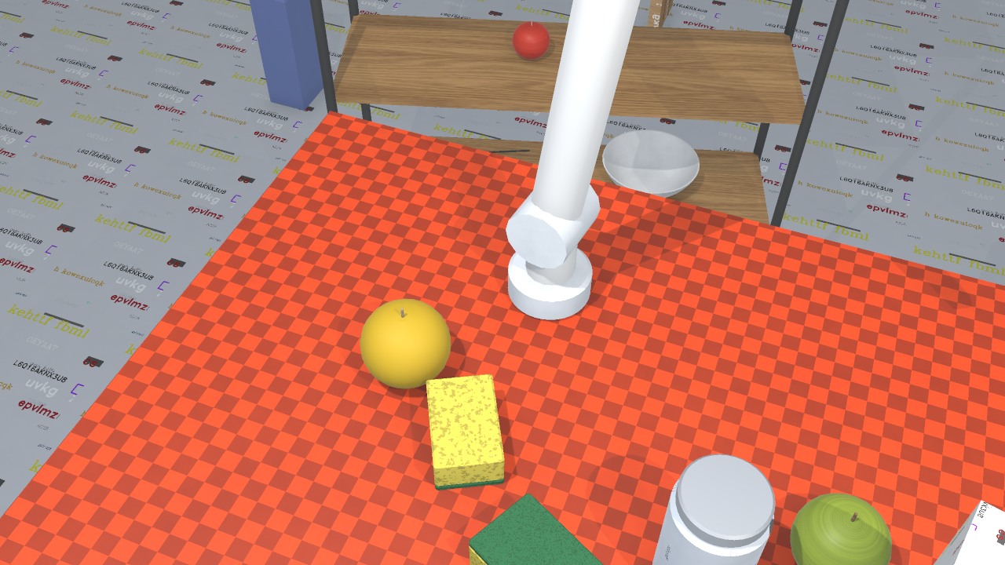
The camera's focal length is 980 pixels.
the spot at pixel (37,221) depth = 2249 millimetres
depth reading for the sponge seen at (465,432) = 821 millimetres
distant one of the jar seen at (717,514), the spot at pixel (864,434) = the spot at pixel (864,434)
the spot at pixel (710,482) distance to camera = 680 millimetres
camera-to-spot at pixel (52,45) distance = 2712 millimetres
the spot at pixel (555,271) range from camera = 922 millimetres
